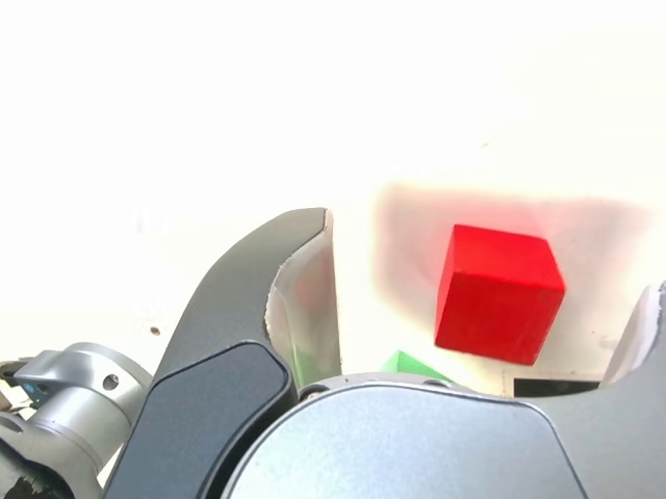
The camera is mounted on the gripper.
> Estimate the distance that separates the spot at (551,94) and the red cube at (498,293). A rough figure will do. Say it as you would aloud.
eight centimetres
> Checking: how far is the red cube at (498,293) from my camera right now? A rough figure will do. Say it as you would aloud.
fifteen centimetres
> If I'm looking through this camera, how far away is the green cube at (415,365)? A rough figure will do. Say it as you would aloud.
twenty-three centimetres
